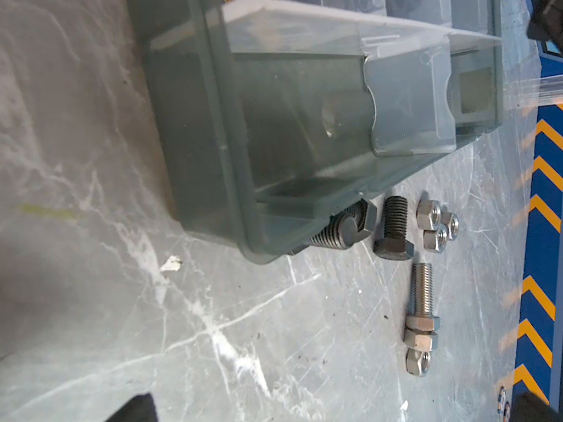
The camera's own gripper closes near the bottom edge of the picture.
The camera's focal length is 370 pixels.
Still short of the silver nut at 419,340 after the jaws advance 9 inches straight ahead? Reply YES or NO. NO
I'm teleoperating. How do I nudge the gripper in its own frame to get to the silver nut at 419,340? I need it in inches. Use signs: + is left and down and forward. -2.7, 5.2, 6.0
